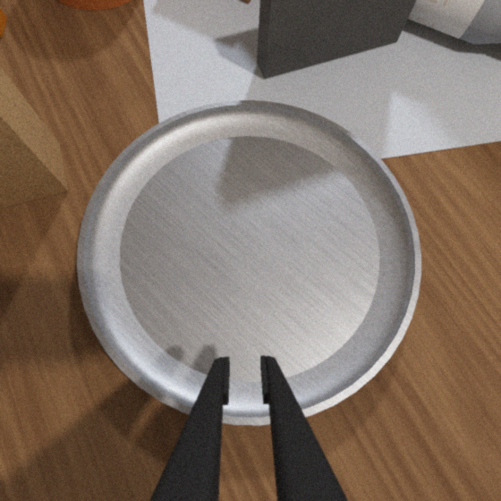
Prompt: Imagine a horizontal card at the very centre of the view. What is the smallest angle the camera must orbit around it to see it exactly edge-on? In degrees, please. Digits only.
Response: 71

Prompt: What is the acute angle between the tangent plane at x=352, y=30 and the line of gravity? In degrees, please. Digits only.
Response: 0

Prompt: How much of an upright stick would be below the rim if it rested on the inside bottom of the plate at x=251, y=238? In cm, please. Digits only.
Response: 1.0

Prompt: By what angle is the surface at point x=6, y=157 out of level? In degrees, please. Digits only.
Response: 90

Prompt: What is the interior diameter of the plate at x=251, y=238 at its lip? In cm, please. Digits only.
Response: 16.2

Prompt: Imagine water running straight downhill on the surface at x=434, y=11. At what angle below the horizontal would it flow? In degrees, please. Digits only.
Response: 86

